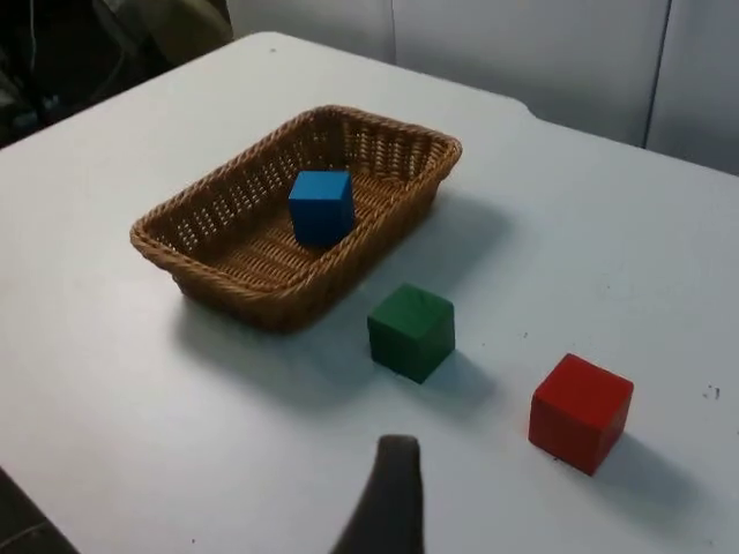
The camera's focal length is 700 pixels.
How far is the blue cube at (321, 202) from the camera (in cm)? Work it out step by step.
Real size: about 7.3 cm
Edges: (321, 171), (321, 246)
Size in pixels = 246 - 171 = 75 px
Distance = focal length * real size / size in pixels = 700 * 7.3 / 75 = 68.1 cm
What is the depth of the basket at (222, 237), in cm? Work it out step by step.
Real size: about 29.9 cm
Edges: (187, 294), (436, 132)
Size in pixels = sqrt((436 - 187)^2 + (294 - 132)^2) = 297 px
Distance = focal length * real size / size in pixels = 700 * 29.9 / 297 = 70.5 cm
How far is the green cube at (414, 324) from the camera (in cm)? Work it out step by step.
Real size: about 6.9 cm
Edges: (392, 370), (430, 293)
Size in pixels = sqrt((430 - 392)^2 + (370 - 293)^2) = 86 px
Distance = focal length * real size / size in pixels = 700 * 6.9 / 86 = 56.2 cm
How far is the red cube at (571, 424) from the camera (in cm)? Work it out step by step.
Real size: about 6.8 cm
Edges: (555, 455), (601, 369)
Size in pixels = sqrt((601 - 555)^2 + (455 - 369)^2) = 98 px
Distance = focal length * real size / size in pixels = 700 * 6.8 / 98 = 48.6 cm
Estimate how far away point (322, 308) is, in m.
0.626
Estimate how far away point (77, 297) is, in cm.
67.7
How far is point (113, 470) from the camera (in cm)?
52.0
